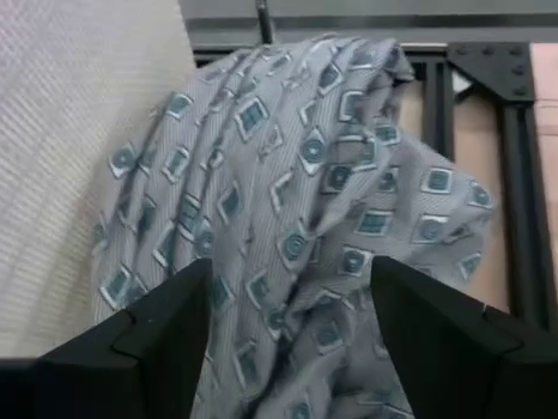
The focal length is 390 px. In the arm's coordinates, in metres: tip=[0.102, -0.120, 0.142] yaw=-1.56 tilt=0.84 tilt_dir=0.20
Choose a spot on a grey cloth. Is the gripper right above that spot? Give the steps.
Grey cloth: pixel (290, 271)
Where the gripper would land: (325, 341)
Error right in the image ≈ -0.012 m
Error up in the image ≈ 0.025 m
Image right, in the arm's axes = (cos(yaw), sin(yaw)) = (cos(-1.56), sin(-1.56)) = (0.011, -1.000)
Image up, in the arm's axes = (-sin(yaw), cos(yaw)) = (1.000, 0.011)
Move = error right × image right + error up × image up = -0.012 × (0.011, -1.000) + 0.025 × (1.000, 0.011) = (0.025, 0.012) m
Goal = tip + move = (0.102, -0.120) + (0.025, 0.012) = (0.127, -0.108) m
Length of the move = √(0.025² + 0.012²) = 0.028 m
Lined up (within 0.02 m)? 0.028 ≥ 0.02, so no
